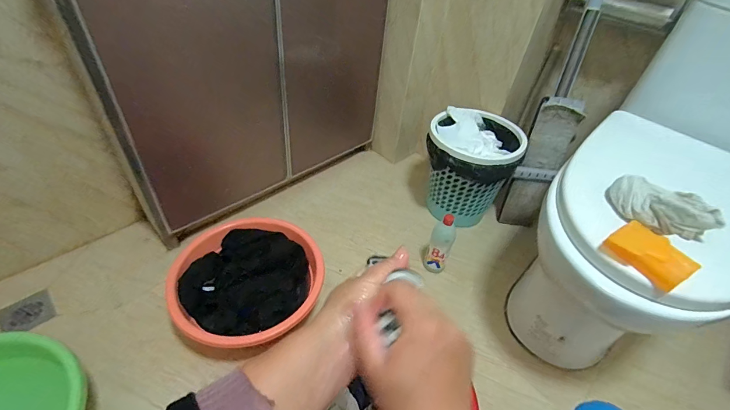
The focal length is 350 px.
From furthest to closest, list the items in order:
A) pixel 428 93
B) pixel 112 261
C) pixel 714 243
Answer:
pixel 428 93, pixel 112 261, pixel 714 243

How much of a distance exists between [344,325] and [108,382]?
29.24 inches

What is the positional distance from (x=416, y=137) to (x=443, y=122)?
0.902 feet

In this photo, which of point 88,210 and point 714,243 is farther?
point 88,210

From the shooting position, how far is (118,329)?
812 millimetres

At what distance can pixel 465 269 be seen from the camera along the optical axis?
1.017m

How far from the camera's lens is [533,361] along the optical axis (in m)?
0.854

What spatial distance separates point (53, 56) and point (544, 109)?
1133mm

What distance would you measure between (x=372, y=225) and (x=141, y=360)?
0.683 m

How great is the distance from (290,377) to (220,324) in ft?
1.931

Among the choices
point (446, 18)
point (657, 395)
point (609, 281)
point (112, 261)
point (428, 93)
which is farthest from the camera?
point (428, 93)

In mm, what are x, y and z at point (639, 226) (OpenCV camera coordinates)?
(414, 33, 532)

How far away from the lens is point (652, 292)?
0.503m

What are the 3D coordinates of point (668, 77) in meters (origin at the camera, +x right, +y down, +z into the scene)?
(0.687, -0.290, 0.799)

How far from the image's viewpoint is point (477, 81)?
41.65 inches

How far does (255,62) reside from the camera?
911 millimetres

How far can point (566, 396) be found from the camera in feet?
2.585

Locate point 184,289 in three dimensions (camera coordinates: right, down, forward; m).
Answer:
(-0.399, 0.188, 0.781)

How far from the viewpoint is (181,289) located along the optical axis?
0.779 meters

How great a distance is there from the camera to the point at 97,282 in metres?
0.872

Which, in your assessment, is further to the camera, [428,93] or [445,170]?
[428,93]

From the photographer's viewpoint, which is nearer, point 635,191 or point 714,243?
point 635,191

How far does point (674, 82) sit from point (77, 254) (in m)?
1.523
